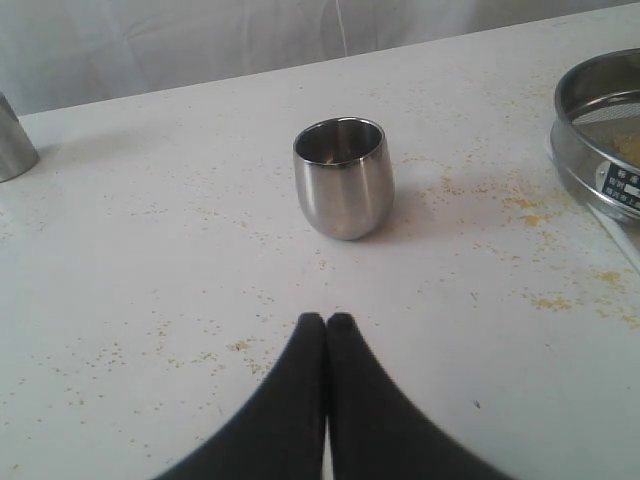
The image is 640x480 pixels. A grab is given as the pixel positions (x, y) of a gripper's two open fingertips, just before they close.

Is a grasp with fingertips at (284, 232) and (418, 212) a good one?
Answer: No

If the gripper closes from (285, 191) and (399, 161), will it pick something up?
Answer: Yes

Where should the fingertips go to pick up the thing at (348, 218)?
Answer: [[283, 184], [403, 165]]

